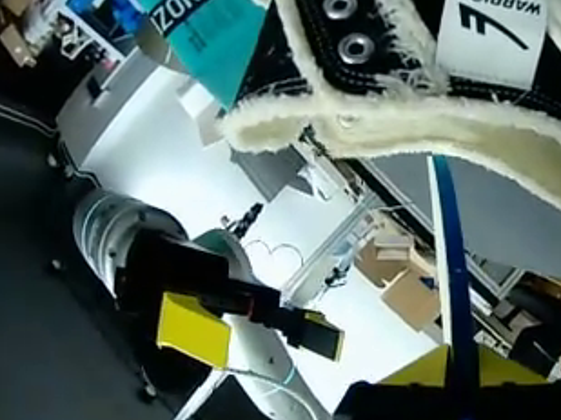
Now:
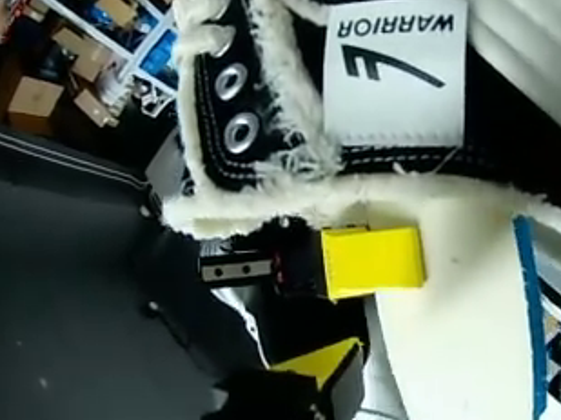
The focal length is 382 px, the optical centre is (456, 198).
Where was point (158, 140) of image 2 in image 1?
[72, 85]
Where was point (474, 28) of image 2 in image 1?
[549, 18]
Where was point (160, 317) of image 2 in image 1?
[62, 276]
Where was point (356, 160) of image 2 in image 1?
[459, 87]
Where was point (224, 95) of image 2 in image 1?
[333, 15]
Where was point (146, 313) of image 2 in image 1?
[48, 271]
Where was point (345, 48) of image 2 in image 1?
[462, 6]
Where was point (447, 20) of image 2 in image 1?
[536, 7]
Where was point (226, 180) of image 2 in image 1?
[344, 84]
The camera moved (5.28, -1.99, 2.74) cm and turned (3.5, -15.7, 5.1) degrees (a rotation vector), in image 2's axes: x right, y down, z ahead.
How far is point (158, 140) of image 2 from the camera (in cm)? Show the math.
Same point in image 1: (72, 85)
Lens distortion: too large to triangulate
Estimated depth ≈ 294.9 cm
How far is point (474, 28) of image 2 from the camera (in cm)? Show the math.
Same point in image 1: (549, 18)
Lens distortion: too large to triangulate
Estimated depth ≈ 8.1 cm
